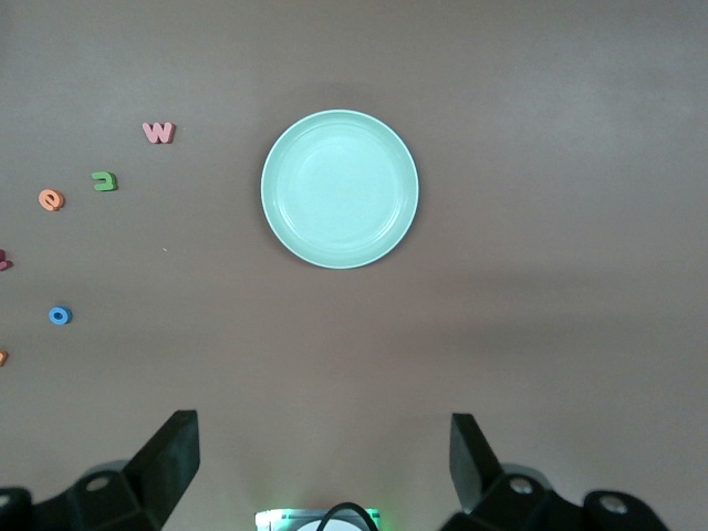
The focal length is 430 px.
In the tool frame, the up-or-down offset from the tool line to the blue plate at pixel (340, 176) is five inches up.
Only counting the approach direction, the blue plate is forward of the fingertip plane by sixteen inches.
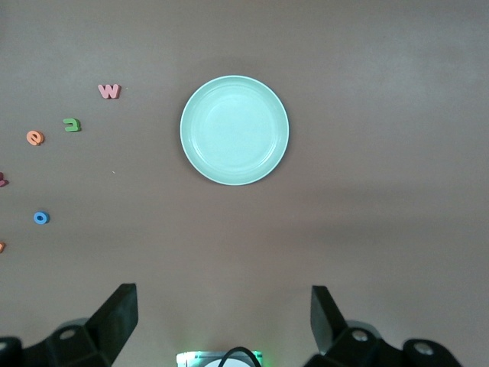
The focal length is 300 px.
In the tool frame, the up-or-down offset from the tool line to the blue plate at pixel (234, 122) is five inches up.
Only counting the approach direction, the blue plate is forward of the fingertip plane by sixteen inches.
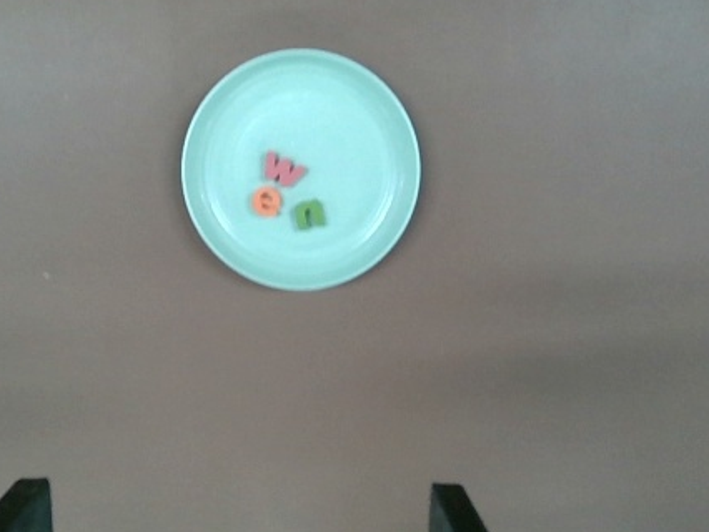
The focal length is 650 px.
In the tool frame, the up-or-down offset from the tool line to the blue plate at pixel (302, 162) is four inches up.
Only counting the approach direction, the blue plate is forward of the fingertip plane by sixteen inches.
